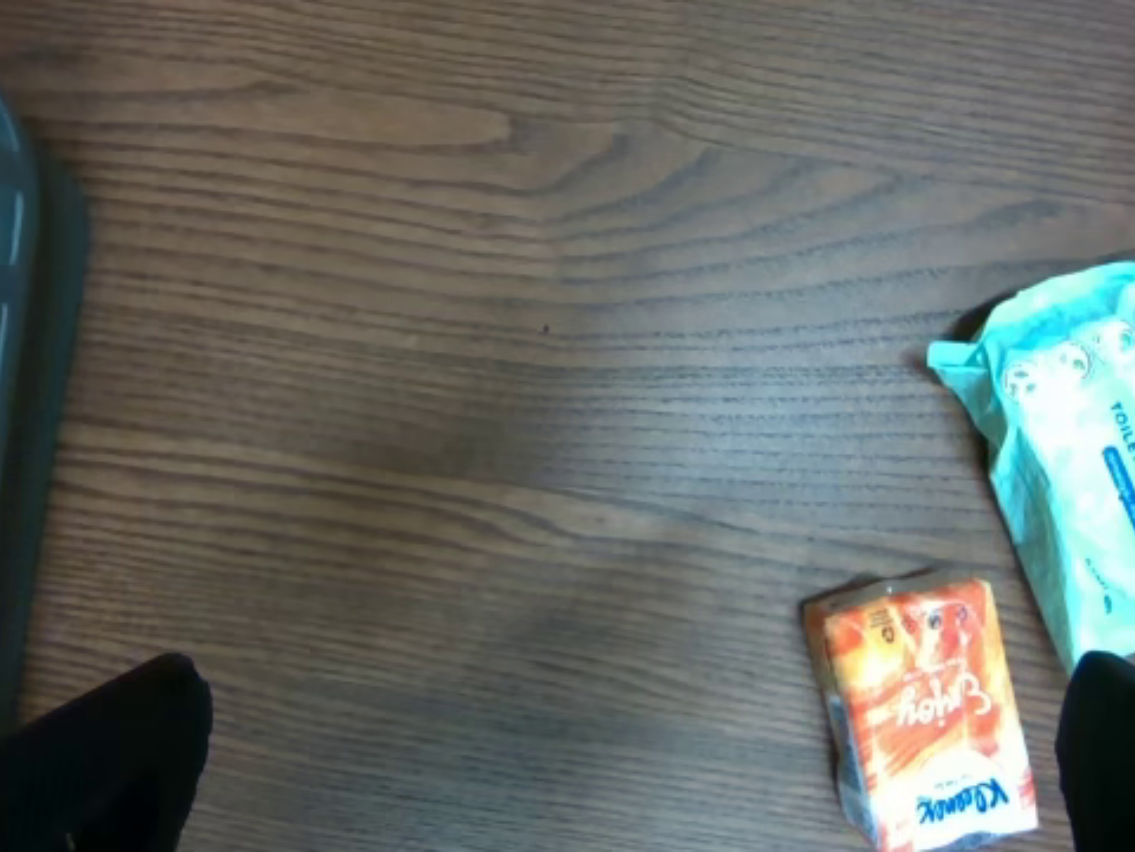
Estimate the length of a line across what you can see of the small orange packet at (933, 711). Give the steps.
Actual size ≈ 5.3 cm
Edge pixels: (831, 732), (1012, 695)
Size in the image = √((1012 - 831)² + (732 - 695)²) = 185 px
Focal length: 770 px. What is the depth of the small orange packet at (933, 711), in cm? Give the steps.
Depth = focal length · actual size / size in the image = 770 · 5.3 / 185 = 22.1 cm
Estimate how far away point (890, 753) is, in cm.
21.9
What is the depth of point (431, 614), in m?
0.250
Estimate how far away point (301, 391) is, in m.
0.252
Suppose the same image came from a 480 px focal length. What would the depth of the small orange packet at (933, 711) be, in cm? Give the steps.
Depth = focal length · actual size / size in the image = 480 · 5.3 / 185 = 13.8 cm
